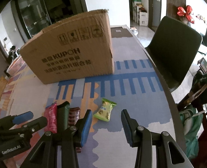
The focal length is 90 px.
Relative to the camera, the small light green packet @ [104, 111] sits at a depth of 15.5 centimetres.
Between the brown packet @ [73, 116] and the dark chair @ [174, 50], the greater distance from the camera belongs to the dark chair.
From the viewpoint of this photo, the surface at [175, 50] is 38.6 centimetres away.
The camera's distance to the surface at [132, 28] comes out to 170.1 centimetres.
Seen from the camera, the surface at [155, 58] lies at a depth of 57.1 centimetres.
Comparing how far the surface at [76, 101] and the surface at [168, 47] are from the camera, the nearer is the surface at [76, 101].
